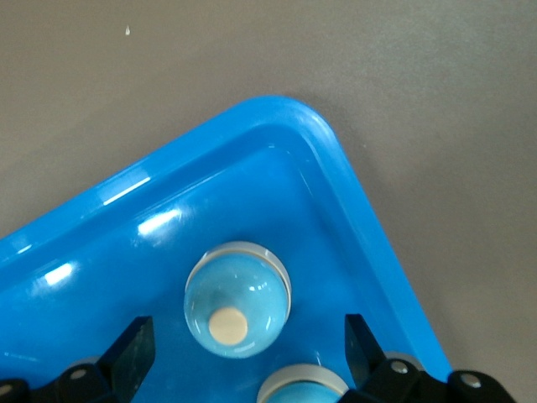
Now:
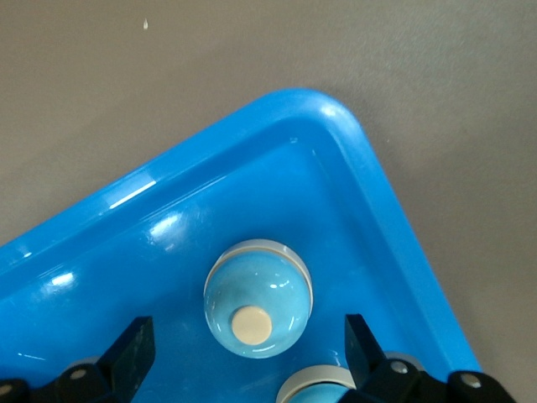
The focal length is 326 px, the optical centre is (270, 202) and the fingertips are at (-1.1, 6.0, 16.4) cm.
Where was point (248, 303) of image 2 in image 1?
[225, 304]
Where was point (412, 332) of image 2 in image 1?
[388, 332]
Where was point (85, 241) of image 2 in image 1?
[79, 238]
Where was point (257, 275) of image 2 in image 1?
[236, 277]
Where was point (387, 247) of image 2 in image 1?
[359, 251]
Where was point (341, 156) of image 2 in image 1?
[316, 162]
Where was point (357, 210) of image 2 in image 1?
[333, 214]
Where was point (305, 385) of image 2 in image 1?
[284, 384]
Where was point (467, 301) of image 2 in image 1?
[441, 302]
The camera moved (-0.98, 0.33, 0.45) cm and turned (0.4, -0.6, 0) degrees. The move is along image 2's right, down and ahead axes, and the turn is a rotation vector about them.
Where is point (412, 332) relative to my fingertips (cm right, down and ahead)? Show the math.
Match in image 1: (388, 332)
Lens distortion: small
With the camera's turn undone = (388, 332) rotated by (-0.4, 0.6, 0) degrees = (392, 335)
Shift in x = 392 - 412 = -20 px
Pixels from centre = 392 - 270 = 122 px
Depth = (focal length * move right - pixels from centre * move ahead) / shift = (326 * (-0.98) - 122 * 0.45) / (-20) = (-319.48 - 54.9) / (-20) = -374.38 / (-20) = 18.7 cm
Right of the camera = (x - centre x) * depth / focal length = (412 - 270) * 18.7 / 326 = 8.1 cm
Down from the camera = (y - centre y) * depth / focal length = (332 - 202) * 18.7 / 326 = 7.5 cm
From the fingertips = (right, down, depth) - fingertips = (8.1, 7.5, 18.7) - (-1.1, 6.0, 16.4) = (9.2, 1.5, 2.3) cm
If I closed now, would that point be between the fingertips? no
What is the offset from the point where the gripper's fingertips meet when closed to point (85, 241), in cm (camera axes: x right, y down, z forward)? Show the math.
Match in image 1: (79, 238)
Lens distortion: small
With the camera's turn undone = (79, 238) rotated by (-0.4, 0.6, 0) degrees = (83, 240)
Shift in x = 83 - 85 = -2 px, too small to triangulate
Depth ≈ 18.2 cm
Right of the camera ≈ -10.5 cm
Down from the camera ≈ 2.2 cm
From the fingertips = (right, down, depth) - fingertips = (-10.5, 2.2, 18.2) - (-1.1, 6.0, 16.4) = (-9.4, -3.8, 1.8) cm
If I closed now, would that point be between the fingertips? no
